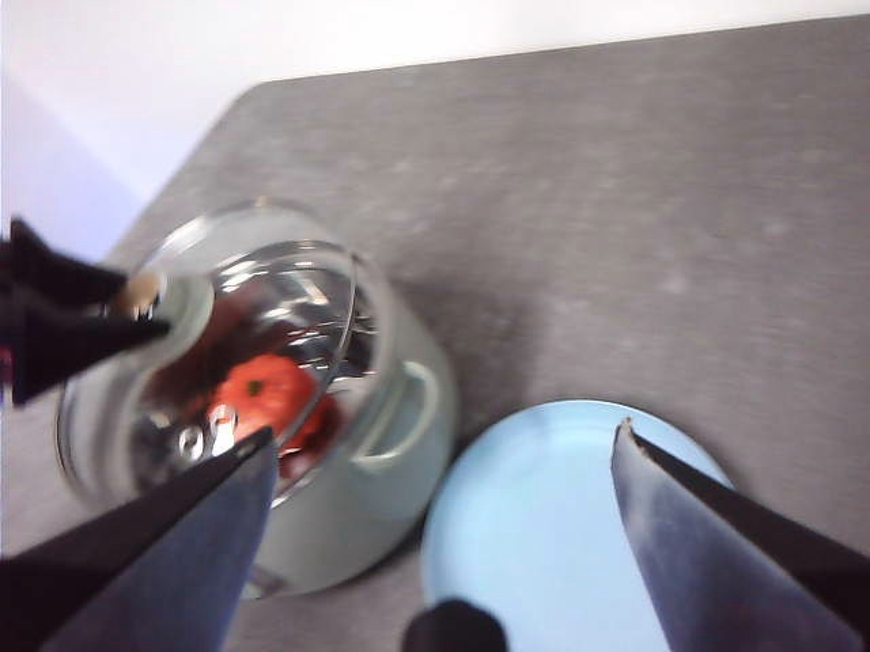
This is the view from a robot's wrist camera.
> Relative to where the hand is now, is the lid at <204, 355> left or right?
left
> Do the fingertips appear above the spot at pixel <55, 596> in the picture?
yes
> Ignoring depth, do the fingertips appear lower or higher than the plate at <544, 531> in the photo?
higher
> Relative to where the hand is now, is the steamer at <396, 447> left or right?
left
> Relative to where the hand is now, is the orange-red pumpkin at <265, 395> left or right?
left
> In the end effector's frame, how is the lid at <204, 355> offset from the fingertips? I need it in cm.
left: 19.2, down: 12.9, forward: 33.5
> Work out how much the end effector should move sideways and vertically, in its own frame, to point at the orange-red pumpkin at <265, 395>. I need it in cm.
left: 12.8, down: 13.4
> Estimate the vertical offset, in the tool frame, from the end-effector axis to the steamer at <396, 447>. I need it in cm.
down: 12.0
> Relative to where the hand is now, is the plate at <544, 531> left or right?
right
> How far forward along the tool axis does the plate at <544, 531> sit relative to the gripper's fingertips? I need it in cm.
21.8
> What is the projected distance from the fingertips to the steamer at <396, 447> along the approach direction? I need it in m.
0.186
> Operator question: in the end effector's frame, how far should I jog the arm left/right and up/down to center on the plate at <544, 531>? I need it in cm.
right: 6.7, down: 20.7
